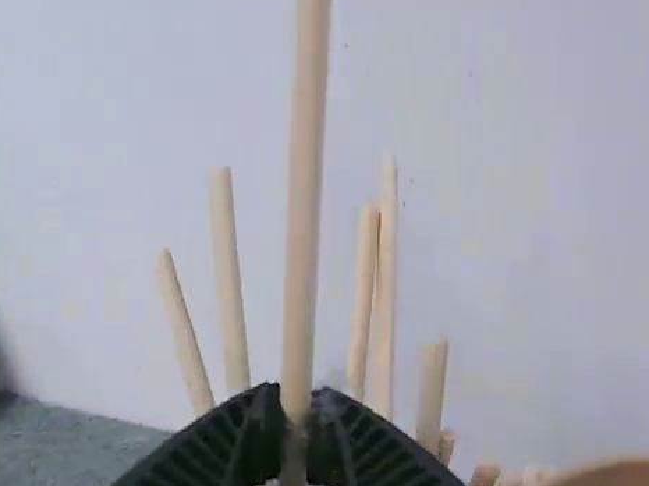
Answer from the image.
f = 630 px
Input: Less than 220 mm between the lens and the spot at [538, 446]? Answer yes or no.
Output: No.
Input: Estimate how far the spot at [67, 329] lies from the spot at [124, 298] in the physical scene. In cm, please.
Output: About 7.2 cm.
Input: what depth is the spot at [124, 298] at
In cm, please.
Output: About 42.1 cm.
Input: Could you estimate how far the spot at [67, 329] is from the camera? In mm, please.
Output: About 460 mm.
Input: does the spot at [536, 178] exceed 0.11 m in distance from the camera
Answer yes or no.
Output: Yes.
